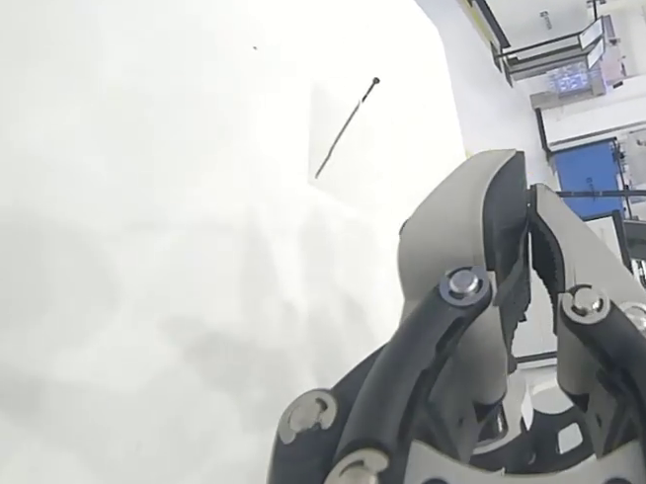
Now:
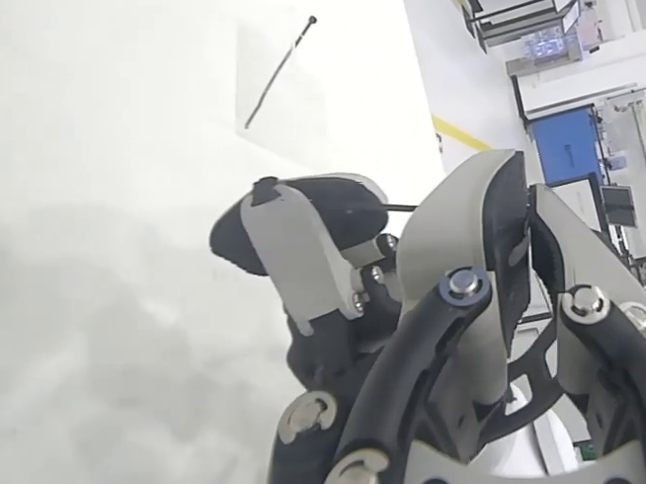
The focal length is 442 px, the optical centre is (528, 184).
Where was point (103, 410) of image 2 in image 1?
[198, 437]
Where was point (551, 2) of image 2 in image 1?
[577, 39]
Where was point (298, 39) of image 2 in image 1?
[363, 97]
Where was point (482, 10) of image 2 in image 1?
[509, 46]
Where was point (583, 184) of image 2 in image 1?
[606, 221]
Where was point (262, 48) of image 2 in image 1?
[330, 104]
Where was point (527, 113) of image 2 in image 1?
[550, 144]
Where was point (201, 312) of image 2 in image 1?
[276, 348]
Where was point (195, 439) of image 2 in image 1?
[267, 467]
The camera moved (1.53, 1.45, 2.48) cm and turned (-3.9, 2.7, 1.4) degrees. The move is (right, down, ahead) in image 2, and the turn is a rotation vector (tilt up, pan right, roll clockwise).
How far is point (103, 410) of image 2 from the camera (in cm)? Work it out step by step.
In image 1: (198, 437)
Lens distortion: too large to triangulate
Depth ≈ 18.2 cm
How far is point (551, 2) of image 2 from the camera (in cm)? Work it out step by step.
In image 1: (577, 39)
Lens distortion: small
Without the rotation = (577, 39) rotated by (3.9, -2.7, -1.4) degrees = (553, 5)
Disparity in y = 5 - 2 = 3 px, too small to triangulate
Depth ≈ 319.1 cm
